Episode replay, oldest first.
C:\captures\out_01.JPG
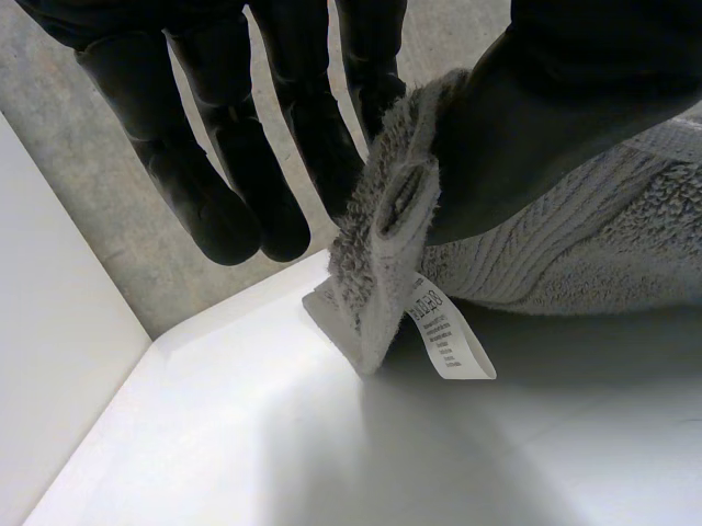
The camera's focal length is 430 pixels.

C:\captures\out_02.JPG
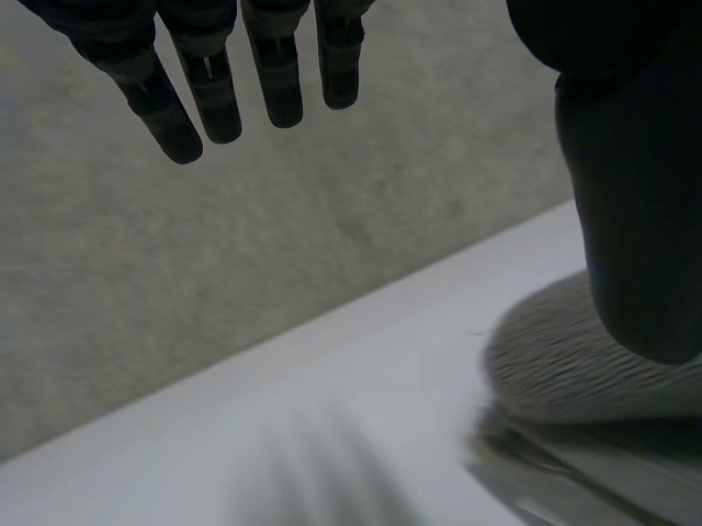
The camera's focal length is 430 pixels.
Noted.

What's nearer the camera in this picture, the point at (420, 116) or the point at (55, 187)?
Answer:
the point at (55, 187)
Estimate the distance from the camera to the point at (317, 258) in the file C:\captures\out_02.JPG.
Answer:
about 0.644 metres
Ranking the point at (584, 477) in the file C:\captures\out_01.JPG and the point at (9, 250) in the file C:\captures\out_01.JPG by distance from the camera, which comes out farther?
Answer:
the point at (9, 250) in the file C:\captures\out_01.JPG
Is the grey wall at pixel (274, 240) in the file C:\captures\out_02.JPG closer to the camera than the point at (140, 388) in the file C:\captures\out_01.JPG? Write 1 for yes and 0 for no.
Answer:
0
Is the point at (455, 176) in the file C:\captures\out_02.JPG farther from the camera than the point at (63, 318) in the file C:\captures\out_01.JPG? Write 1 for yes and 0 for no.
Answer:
1
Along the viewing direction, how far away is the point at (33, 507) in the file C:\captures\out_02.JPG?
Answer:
about 0.383 metres
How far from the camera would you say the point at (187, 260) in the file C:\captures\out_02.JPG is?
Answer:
about 0.584 metres
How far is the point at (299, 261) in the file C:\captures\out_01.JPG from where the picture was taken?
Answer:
about 0.678 metres
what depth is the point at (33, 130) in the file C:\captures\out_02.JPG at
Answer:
about 0.514 metres
